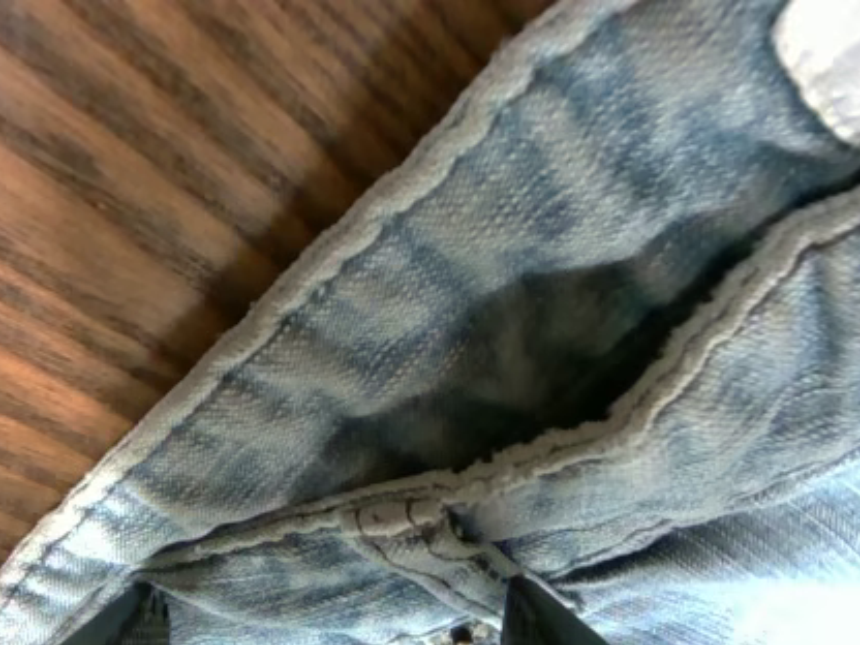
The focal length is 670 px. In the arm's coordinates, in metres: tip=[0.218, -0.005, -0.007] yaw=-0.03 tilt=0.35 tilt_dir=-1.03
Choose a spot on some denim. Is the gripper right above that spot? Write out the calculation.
Denim: at (606, 375)
Where the gripper would land: (328, 593)
Gap right in the image ≈ 0.034 m
Gap up in the image ≈ 0.036 m
Image right, in the arm's axes = (cos(yaw), sin(yaw)) = (cos(-0.03), sin(-0.03)) = (1.000, -0.030)
Image up, in the arm's axes = (-sin(yaw), cos(yaw)) = (0.030, 1.000)
Move = gap right × image right + gap up × image up = 0.034 × (1.000, -0.030) + 0.036 × (0.030, 1.000) = (0.035, 0.035) m
New position = tip + move = (0.218, -0.005) + (0.035, 0.035) = (0.253, 0.030) m
Distance to move = √(0.035² + 0.035²) = 0.049 m
Lined up (within 0.02 m)? 0.049 ≥ 0.02, so no
